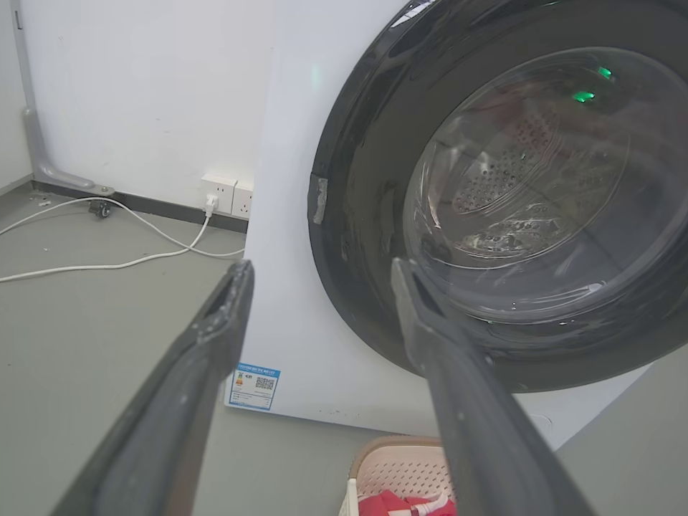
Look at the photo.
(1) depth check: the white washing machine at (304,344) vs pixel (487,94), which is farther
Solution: The white washing machine at (304,344)
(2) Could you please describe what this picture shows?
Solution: A two-fingered gripper is pointed at a white front-loading washing machine with a dark round door, with a basket holding red and white fabric below it and a white cable plugged into a wall socket on the left.
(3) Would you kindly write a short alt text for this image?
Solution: A robot gripper in front of a white washing machine with a laundry basket below.
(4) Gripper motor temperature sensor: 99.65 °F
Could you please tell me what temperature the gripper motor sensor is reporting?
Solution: The gripper motor temperature sensor reads 99.65 °F.
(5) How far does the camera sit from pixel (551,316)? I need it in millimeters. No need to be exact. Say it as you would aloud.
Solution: Four hundred forty millimetres
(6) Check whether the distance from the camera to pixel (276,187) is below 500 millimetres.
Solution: Yes
